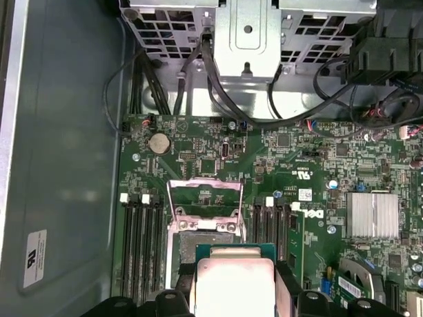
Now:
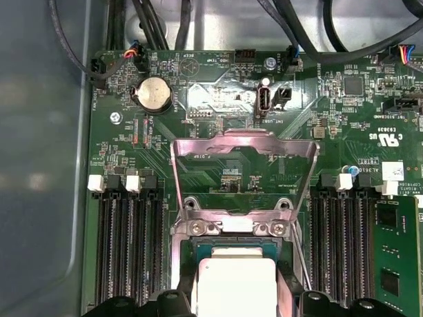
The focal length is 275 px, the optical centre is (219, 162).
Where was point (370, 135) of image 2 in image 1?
[292, 172]
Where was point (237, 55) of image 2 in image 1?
[211, 120]
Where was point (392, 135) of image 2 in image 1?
[306, 172]
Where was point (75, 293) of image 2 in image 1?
[110, 262]
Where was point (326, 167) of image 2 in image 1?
[264, 191]
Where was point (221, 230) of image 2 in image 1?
[197, 227]
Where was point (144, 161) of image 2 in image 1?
[152, 184]
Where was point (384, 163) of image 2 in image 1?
[299, 190]
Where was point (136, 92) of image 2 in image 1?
[149, 142]
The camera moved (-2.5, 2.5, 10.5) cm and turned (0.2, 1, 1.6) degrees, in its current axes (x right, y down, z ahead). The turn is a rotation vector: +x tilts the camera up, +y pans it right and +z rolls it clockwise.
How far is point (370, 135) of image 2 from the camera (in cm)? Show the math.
Same point in image 1: (292, 172)
Lens distortion: small
Without the rotation = (292, 172) rotated by (-0.2, -1, -1.6) degrees = (287, 171)
Disparity in x = 287 − 370 = -83 px
Pixels from centre = 287 − 219 = 68 px
Depth = (focal length × move right − pixels from centre × move ahead) / disparity = (275 × (-2.5) − 68 × 10.5) / (-83) = (-687.5 − 714) / (-83) = -1401.5 / (-83) = 16.9 cm
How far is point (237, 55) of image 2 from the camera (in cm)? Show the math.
Same point in image 1: (211, 120)
Lens distortion: small
Without the rotation = (211, 120) rotated by (-0.2, -1, -1.6) degrees = (205, 121)
Disparity in y = 121 − 55 = 66 px
Pixels from centre = 121 − 162 = -41 px
Depth = (focal length × move down − pixels from centre × move ahead) / disparity = (275 × 2.5 − (-41) × 10.5) / 66 = (687.5 − (-430.5)) / 66 = 1118 / 66 = 16.9 cm
